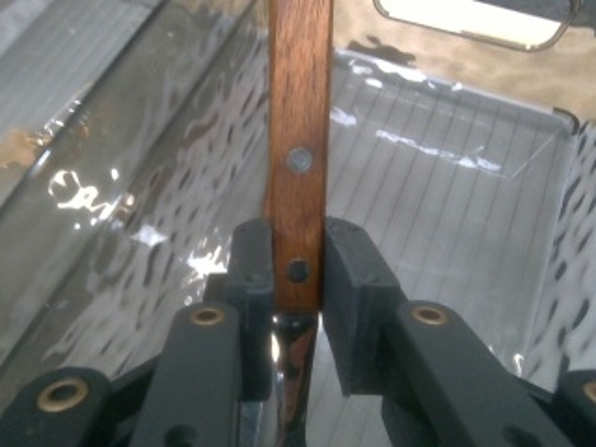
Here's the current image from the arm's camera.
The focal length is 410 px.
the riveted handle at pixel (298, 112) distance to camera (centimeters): 8.1
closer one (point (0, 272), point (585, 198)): point (0, 272)
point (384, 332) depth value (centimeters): 7.3
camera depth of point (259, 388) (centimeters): 7.3
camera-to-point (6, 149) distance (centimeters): 20.0
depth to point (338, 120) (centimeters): 22.4
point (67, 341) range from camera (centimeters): 11.9
